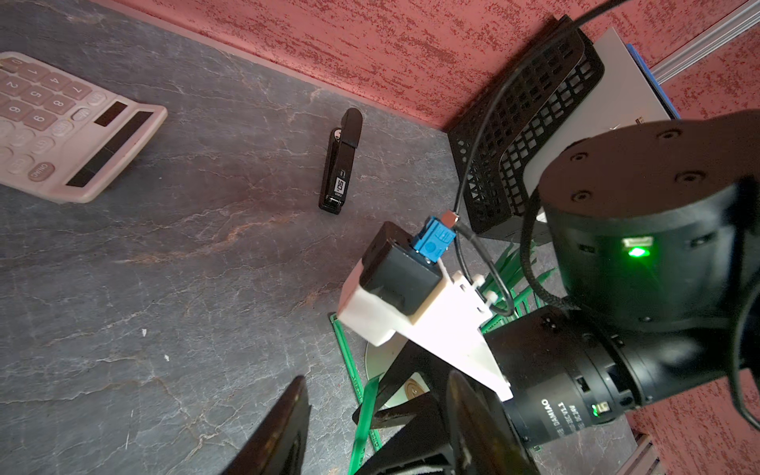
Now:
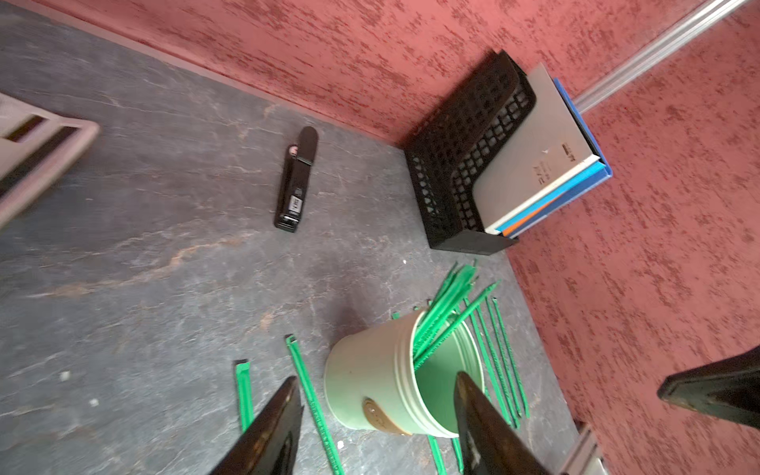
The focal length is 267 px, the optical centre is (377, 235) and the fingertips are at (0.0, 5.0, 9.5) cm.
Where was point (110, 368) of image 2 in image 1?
[178, 329]
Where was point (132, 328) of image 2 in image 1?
[196, 295]
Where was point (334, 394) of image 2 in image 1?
[374, 373]
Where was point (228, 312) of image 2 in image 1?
[278, 286]
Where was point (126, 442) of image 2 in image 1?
[192, 395]
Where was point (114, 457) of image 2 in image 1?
[182, 408]
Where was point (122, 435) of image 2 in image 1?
[189, 389]
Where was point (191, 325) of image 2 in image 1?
[245, 296]
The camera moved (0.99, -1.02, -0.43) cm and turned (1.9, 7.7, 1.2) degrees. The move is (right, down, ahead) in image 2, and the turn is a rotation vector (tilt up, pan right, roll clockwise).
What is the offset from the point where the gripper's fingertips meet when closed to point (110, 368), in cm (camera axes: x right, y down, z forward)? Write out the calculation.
Match in image 1: (178, 329)
Lens distortion: small, but non-square pixels can throw off triangulation
Depth by eye ≈ 22.6 cm
Right of the camera ≈ -22.6 cm
Down from the camera ≈ 10.6 cm
Offset = (right, down, depth) - fingertips = (-22.6, 10.6, 22.6) - (0.0, 5.0, 9.5) = (-22.6, 5.6, 13.1) cm
Would closing now pinch that exact spot? no
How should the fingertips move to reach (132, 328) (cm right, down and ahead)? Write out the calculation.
Match in image 1: (196, 295)
Lens distortion: small, but non-square pixels can throw off triangulation
Depth by eye ≈ 24.3 cm
Right of the camera ≈ -22.3 cm
Down from the camera ≈ 7.9 cm
Offset = (right, down, depth) - fingertips = (-22.3, 7.9, 24.3) - (0.0, 5.0, 9.5) = (-22.3, 2.9, 14.8) cm
Would closing now pinch that exact spot? no
